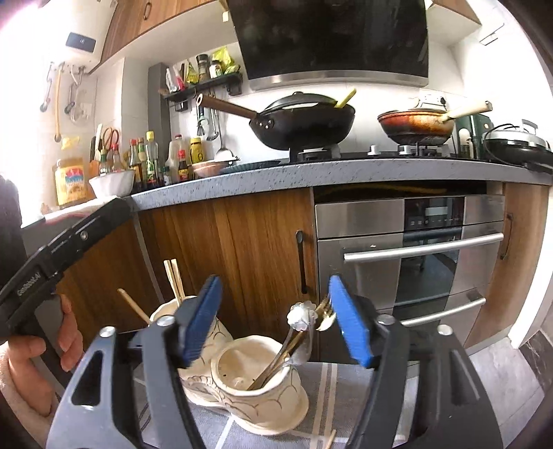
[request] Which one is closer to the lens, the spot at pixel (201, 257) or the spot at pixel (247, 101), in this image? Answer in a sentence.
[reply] The spot at pixel (201, 257) is closer.
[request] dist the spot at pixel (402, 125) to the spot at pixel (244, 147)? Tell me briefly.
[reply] Approximately 0.704 metres.
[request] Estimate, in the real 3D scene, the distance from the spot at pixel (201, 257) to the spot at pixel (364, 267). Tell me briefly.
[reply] ~0.391 metres
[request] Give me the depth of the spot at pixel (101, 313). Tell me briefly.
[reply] About 0.346 metres.
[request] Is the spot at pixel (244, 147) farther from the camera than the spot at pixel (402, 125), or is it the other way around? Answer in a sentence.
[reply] It's the spot at pixel (244, 147).
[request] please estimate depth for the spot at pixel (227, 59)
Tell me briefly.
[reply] 0.744 metres.
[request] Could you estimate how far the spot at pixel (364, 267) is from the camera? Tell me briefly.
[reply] Somewhere near 0.448 metres.
